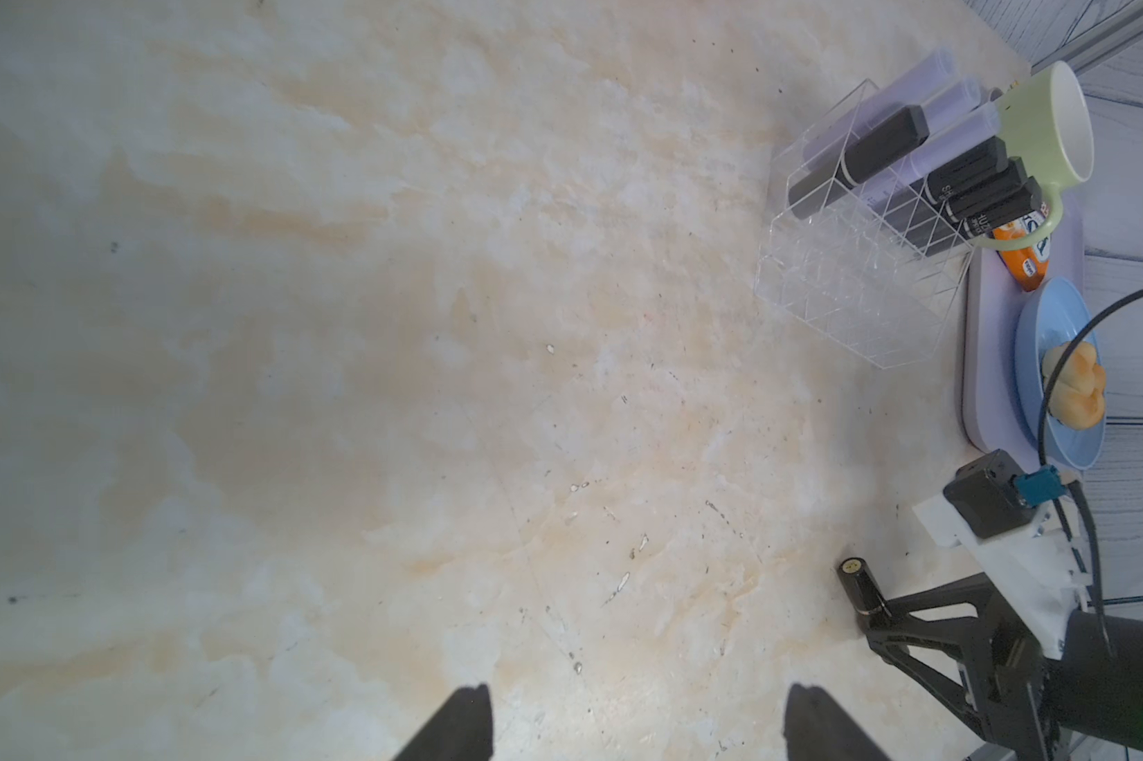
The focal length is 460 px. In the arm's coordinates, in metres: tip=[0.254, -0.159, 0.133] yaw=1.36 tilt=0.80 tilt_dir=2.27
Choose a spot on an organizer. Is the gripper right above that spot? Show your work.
Organizer: pixel (842, 271)
Going straight down, the gripper lands at: (474, 599)
Gap right in the picture ≈ 0.259 m
Gap up in the picture ≈ 0.199 m
Picture right, in the arm's axes = (cos(yaw), sin(yaw)) = (cos(1.36), sin(1.36)) = (0.209, 0.978)
Picture up, in the arm's axes = (-sin(yaw), cos(yaw)) = (-0.978, 0.209)
Move = gap right · picture right + gap up · picture up = 0.259 · (0.209, 0.978) + 0.199 · (-0.978, 0.209) = (-0.140, 0.295) m
Goal = tip + move = (0.254, -0.159) + (-0.140, 0.295) = (0.114, 0.136) m
Distance to move = √((-0.140)² + 0.295²) = 0.327 m
Lined up (within 0.02 m)? 0.327 ≥ 0.02, so no
